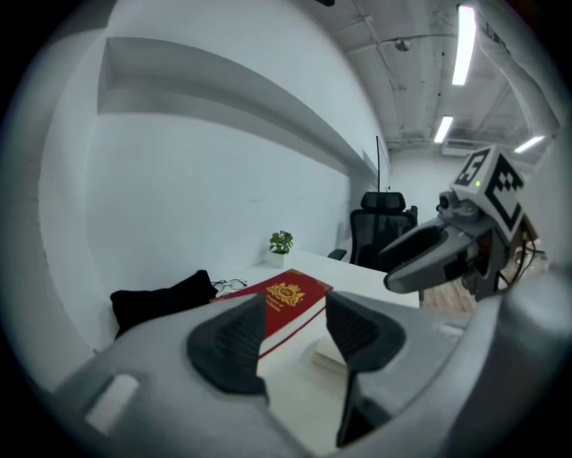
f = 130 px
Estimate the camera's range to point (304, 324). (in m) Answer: 0.259
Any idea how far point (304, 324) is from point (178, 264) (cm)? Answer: 39.5
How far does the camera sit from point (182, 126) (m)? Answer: 0.283
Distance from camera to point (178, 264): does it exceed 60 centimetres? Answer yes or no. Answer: No
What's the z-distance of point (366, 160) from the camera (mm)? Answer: 1173
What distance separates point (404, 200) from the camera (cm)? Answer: 80.0
